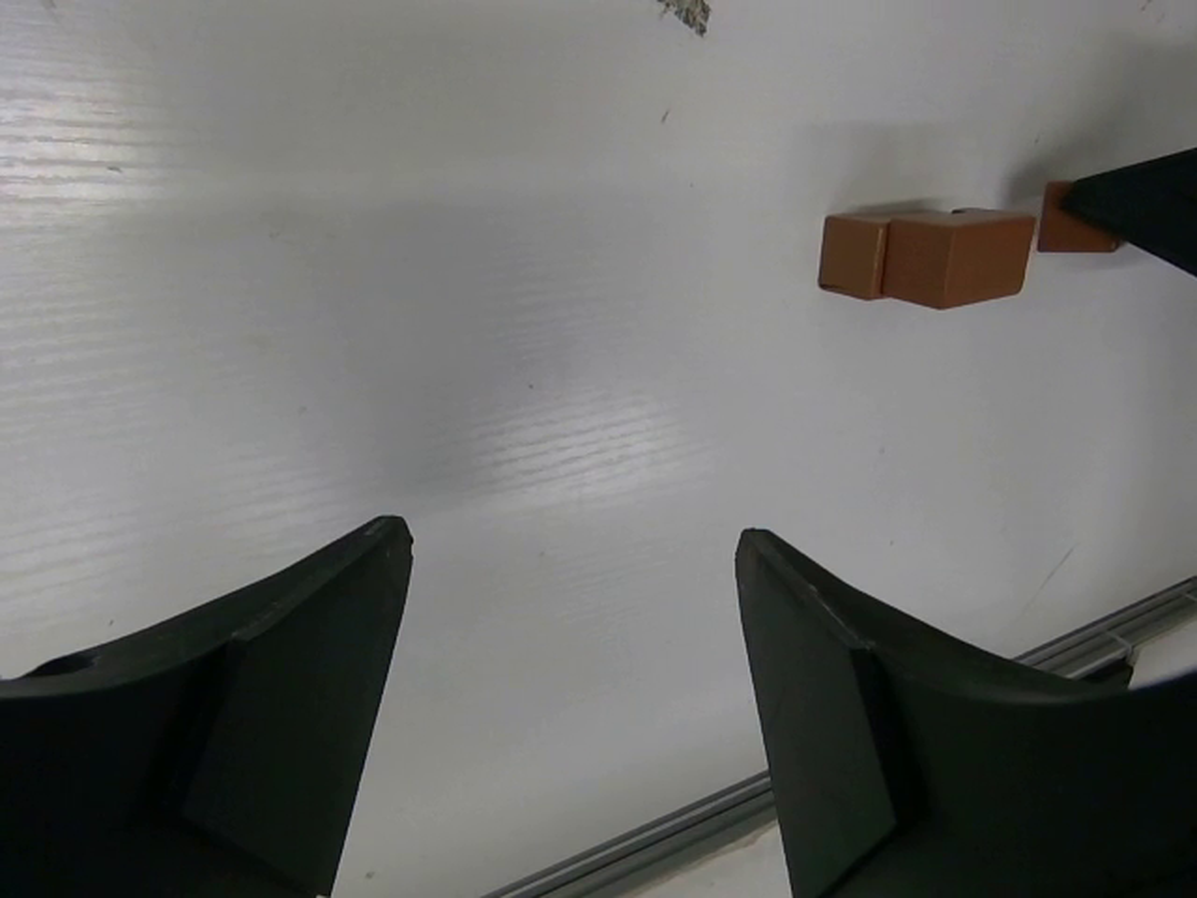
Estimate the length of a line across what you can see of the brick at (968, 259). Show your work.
True size ≈ 5.1 cm
Endpoints: (885, 259), (1027, 259)
Size in the image = 1027 - 885 = 142 px
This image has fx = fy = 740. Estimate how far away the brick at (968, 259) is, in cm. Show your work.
Distance from the camera = focal length × true size / size in the image = 740 × 5.1 / 142 = 26.6 cm
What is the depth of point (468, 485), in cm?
27.0
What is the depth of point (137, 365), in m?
0.208
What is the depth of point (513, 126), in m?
0.231
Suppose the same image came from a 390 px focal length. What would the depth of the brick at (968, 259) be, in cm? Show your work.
Distance from the camera = focal length × true size / size in the image = 390 × 5.1 / 142 = 14.0 cm
